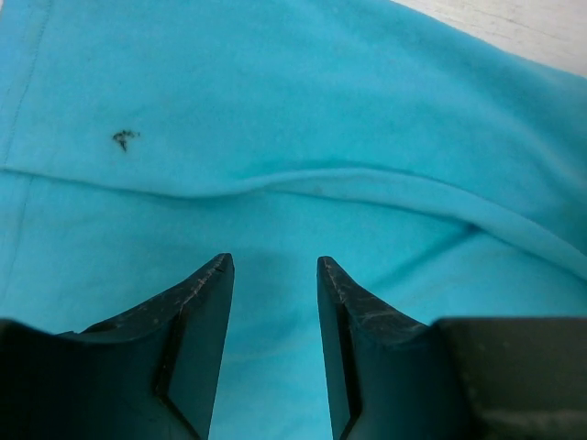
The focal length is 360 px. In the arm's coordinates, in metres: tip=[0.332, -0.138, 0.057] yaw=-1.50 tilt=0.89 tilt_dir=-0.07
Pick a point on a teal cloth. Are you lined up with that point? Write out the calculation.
Teal cloth: pixel (355, 132)
Spot straight below the gripper: (264, 255)
Gap right in the image ≈ 0.050 m
Gap up in the image ≈ 0.066 m
Image right, in the arm's axes = (cos(yaw), sin(yaw)) = (cos(-1.50), sin(-1.50)) = (0.071, -0.997)
Image up, in the arm's axes = (-sin(yaw), cos(yaw)) = (0.997, 0.071)
Move = gap right · image right + gap up · image up = 0.050 · (0.071, -0.997) + 0.066 · (0.997, 0.071) = (0.069, -0.045) m
Goal = tip + move = (0.332, -0.138) + (0.069, -0.045) = (0.401, -0.183) m
Distance to move = √(0.069² + (-0.045)²) = 0.082 m
Lined up (within 0.02 m)? 0.082 ≥ 0.02, so no
